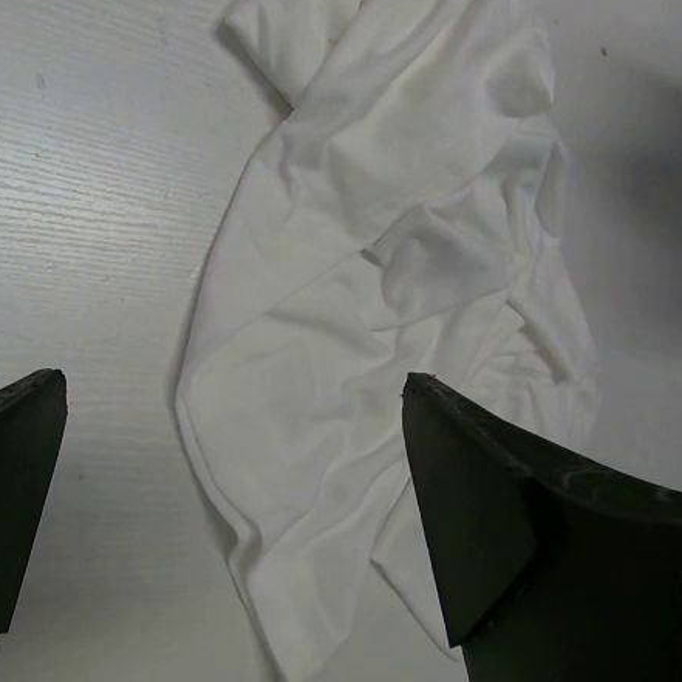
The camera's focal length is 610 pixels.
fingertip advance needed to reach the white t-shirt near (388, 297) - 0.142 metres
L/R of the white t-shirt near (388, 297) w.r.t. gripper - right
